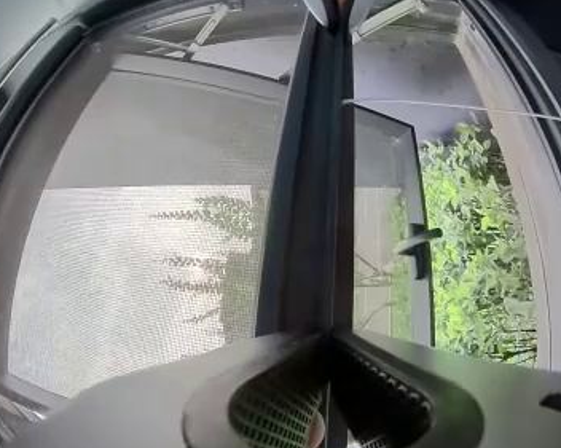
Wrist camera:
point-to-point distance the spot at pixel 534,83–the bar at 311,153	249 mm
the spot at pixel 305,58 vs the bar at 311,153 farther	The spot at pixel 305,58
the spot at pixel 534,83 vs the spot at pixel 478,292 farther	The spot at pixel 478,292
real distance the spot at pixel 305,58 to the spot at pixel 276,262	147 mm
